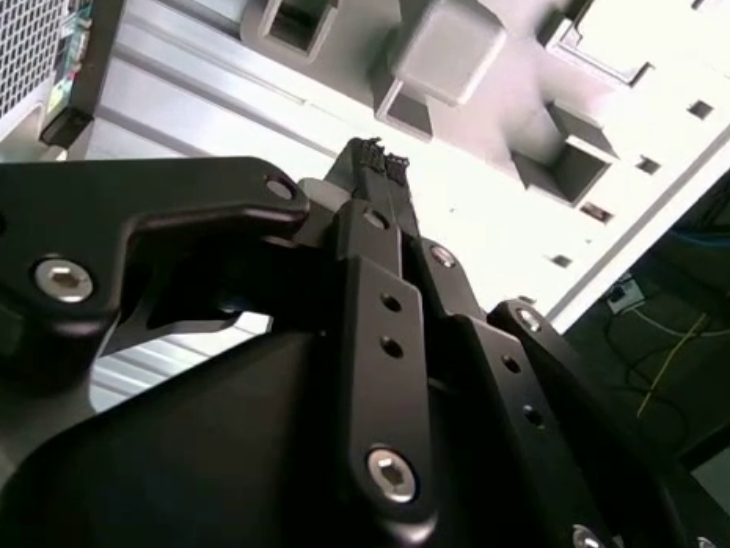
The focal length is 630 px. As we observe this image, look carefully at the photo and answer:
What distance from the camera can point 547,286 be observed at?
44.3cm

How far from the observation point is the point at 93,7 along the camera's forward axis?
1.011 ft

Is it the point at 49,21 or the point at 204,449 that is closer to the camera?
the point at 204,449

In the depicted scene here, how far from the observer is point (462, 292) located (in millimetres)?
129

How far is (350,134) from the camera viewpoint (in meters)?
0.372

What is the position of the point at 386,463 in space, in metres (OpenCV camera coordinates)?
(0.002, 0.022, 0.072)

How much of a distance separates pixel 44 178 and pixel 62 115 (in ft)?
0.932

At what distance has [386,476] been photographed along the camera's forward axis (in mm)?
71

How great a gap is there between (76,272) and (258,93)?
0.989ft

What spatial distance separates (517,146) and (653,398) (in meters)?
1.532

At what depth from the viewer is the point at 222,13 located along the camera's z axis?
0.329m

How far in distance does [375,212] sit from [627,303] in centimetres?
149.1

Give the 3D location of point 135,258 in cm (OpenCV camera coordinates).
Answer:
(-3.4, -0.2, 9.1)

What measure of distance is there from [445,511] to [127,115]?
341 millimetres

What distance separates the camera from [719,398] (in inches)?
66.50

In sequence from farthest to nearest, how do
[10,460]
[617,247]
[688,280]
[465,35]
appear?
[688,280] → [617,247] → [465,35] → [10,460]

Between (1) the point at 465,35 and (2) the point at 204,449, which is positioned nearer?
(2) the point at 204,449

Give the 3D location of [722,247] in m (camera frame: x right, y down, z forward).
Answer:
(0.764, -0.056, 1.383)

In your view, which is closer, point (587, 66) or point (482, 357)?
point (482, 357)

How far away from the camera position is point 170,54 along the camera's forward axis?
1.119 ft

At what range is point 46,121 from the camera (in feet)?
1.024

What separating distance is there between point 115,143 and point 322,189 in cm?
27.4

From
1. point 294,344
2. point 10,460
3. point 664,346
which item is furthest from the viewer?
point 664,346
